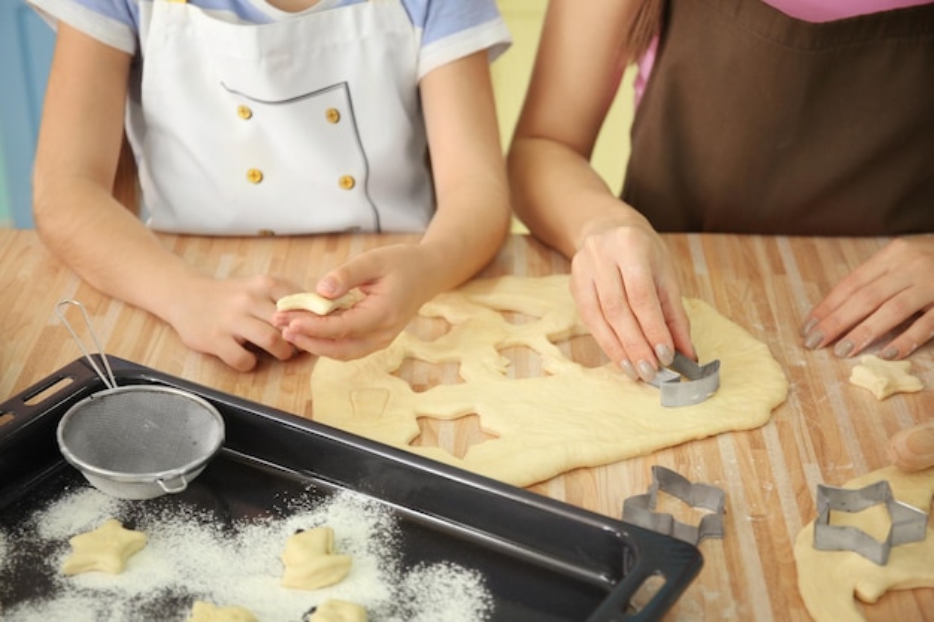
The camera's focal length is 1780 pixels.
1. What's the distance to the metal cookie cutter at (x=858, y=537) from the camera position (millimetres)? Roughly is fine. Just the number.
1089
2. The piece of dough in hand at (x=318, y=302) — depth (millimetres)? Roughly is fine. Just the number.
1187
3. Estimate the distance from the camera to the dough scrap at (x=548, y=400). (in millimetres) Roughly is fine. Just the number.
1232
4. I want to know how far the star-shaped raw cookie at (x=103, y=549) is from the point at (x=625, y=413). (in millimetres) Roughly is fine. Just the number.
369
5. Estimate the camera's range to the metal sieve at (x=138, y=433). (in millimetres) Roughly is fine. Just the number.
1127
